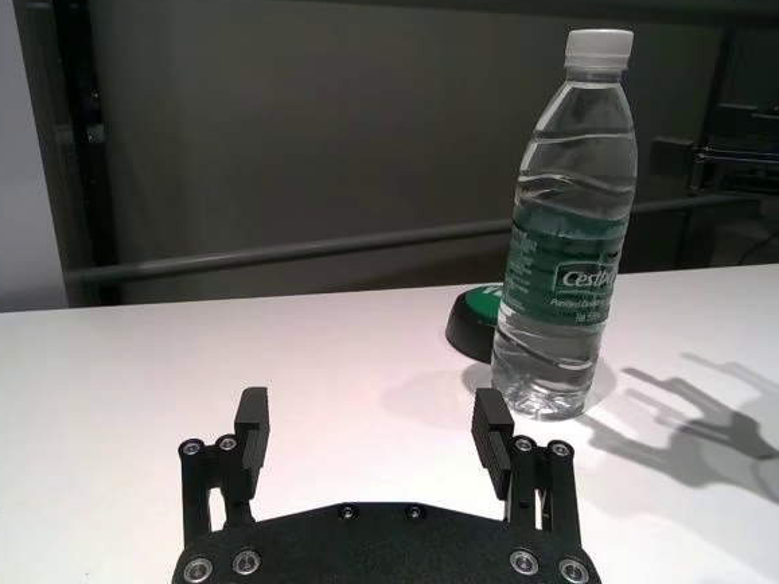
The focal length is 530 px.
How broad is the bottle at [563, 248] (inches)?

Approximately 2.3 in.

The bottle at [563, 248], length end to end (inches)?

Best guess, 8.5 in.

